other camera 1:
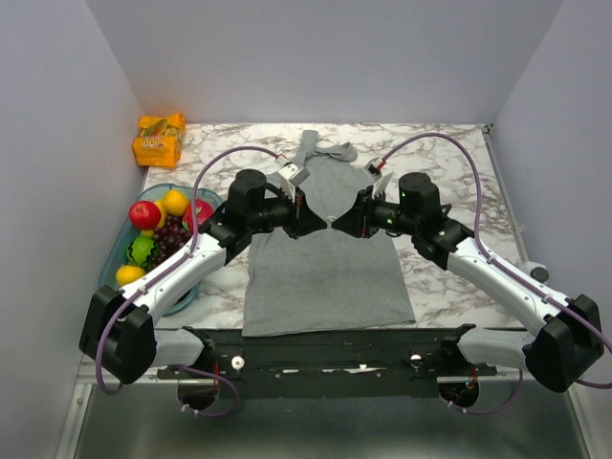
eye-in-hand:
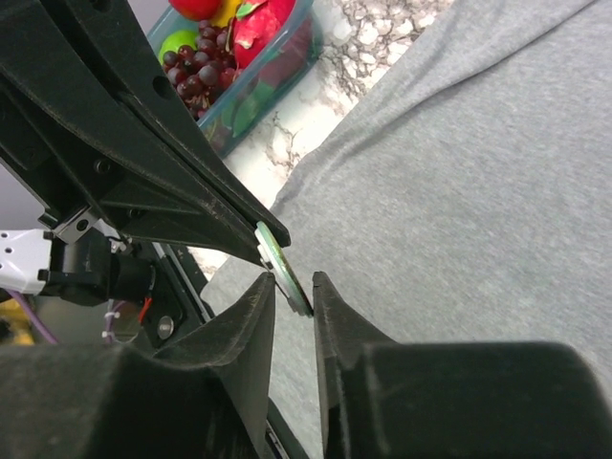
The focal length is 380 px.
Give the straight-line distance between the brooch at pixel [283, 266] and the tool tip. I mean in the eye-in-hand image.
I estimate 0.009 m.
